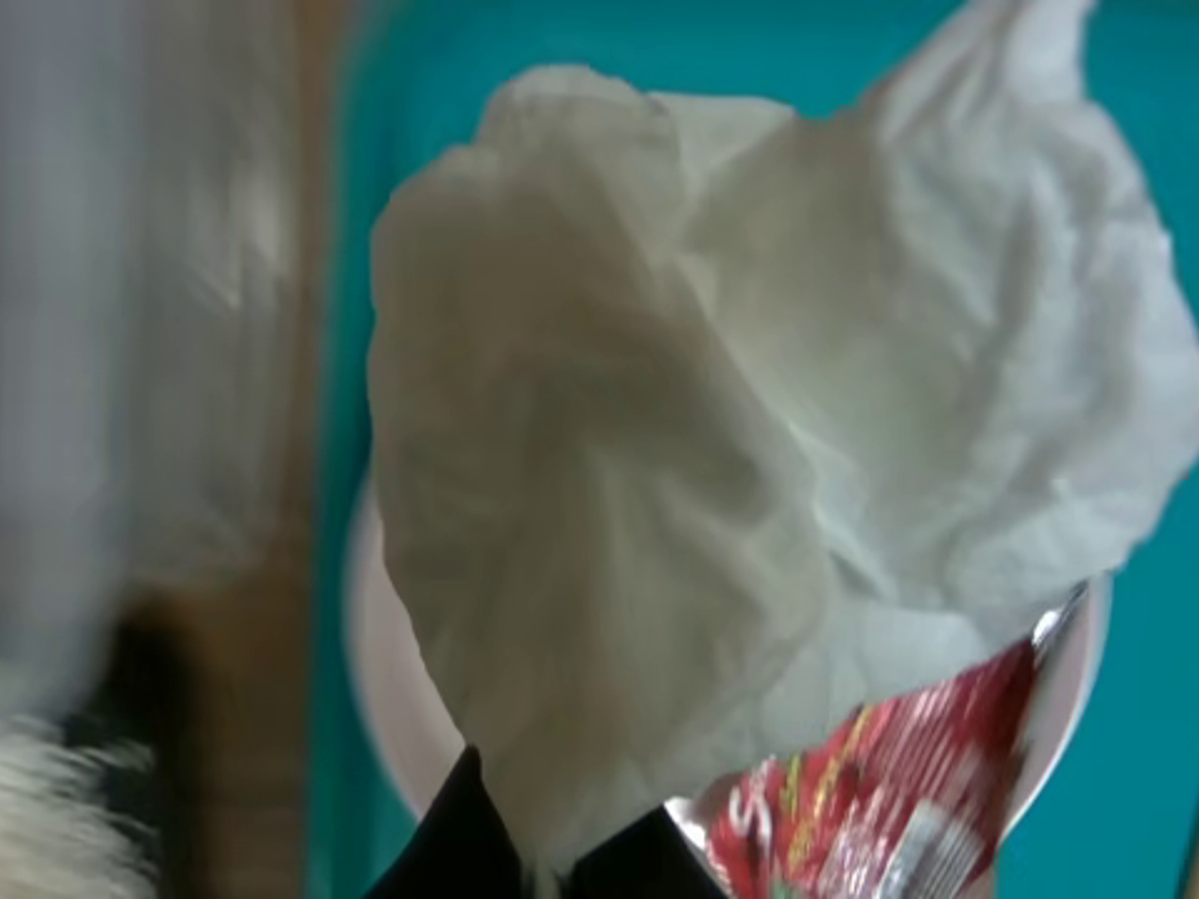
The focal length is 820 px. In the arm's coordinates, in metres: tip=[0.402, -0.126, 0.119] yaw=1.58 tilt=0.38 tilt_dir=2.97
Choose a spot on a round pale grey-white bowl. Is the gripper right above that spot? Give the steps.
Round pale grey-white bowl: pixel (418, 745)
Spot straight below the gripper: (517, 538)
Offset right in the image ≈ -0.024 m
Offset up in the image ≈ -0.049 m
Image right, in the arm's axes = (cos(yaw), sin(yaw)) = (cos(1.58), sin(1.58)) = (-0.009, 1.000)
Image up, in the arm's axes = (-sin(yaw), cos(yaw)) = (-1.000, -0.009)
Move = offset right · image right + offset up · image up = -0.024 · (-0.009, 1.000) + (-0.049) · (-1.000, -0.009) = (0.049, -0.024) m
New position = tip + move = (0.402, -0.126) + (0.049, -0.024) = (0.451, -0.150) m
Distance to move = √(0.049² + (-0.024)²) = 0.055 m
Lined up (within 0.02 m)? 0.055 ≥ 0.02, so no
